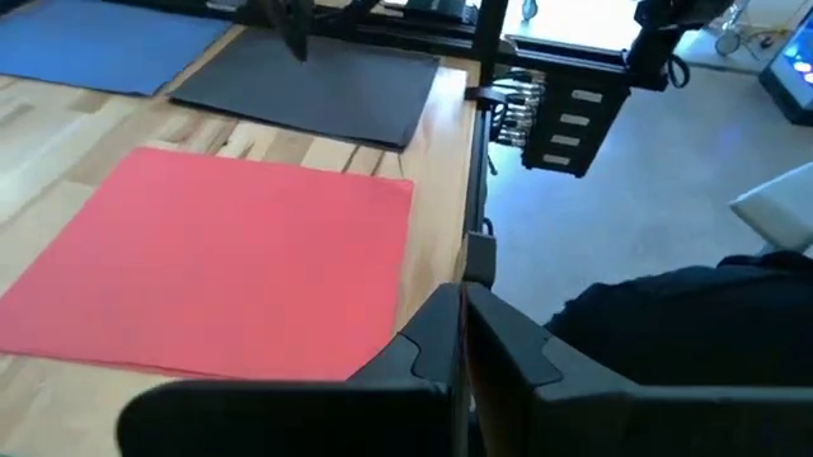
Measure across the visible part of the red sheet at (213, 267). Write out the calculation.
Real size ≈ 30.9 cm
Edge pixels: (47, 248), (395, 288)
Size in the image = √((395 - 47)² + (288 - 248)²) = 350 px
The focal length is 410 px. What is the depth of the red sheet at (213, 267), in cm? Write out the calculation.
Distance from the camera = focal length × real size / size in the image = 410 × 30.9 / 350 = 36.2 cm
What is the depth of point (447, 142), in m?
0.501
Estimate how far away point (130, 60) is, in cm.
56.7
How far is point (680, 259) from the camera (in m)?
1.379
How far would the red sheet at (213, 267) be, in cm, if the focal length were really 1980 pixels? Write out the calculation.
Distance from the camera = focal length × real size / size in the image = 1980 × 30.9 / 350 = 174.8 cm
